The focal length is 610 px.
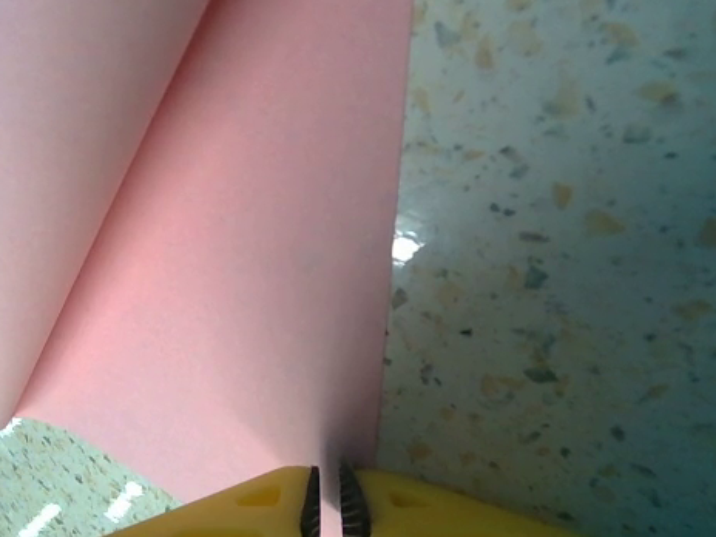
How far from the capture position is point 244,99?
0.074 metres

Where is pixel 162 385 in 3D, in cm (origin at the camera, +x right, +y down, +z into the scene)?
(-3.6, 2.1, 10.9)

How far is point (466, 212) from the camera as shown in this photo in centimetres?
6.5

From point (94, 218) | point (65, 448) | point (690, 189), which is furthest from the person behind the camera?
point (65, 448)

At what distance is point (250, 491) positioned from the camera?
79mm

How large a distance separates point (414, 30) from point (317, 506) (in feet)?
0.213

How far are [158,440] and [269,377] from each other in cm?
4.1

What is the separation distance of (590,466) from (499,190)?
0.109 feet

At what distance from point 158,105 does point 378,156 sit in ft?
0.111

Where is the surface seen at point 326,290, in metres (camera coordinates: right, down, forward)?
(-0.004, 0.003, 0.079)

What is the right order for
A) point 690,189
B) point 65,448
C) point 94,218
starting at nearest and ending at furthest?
point 690,189 < point 94,218 < point 65,448

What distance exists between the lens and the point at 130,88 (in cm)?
7.6

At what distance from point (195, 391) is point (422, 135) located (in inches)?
2.51

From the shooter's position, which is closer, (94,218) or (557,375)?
(557,375)

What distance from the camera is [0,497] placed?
0.182 m

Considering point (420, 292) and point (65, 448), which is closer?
point (420, 292)

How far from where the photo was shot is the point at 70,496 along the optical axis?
15.2cm

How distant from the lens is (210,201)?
0.274 ft

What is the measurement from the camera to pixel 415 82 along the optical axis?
0.203ft

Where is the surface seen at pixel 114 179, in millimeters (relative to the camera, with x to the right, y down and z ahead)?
(-36, -13, 88)

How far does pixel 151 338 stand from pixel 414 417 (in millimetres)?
51

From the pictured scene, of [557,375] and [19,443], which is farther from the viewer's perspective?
[19,443]

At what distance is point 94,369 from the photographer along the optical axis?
11.9 cm
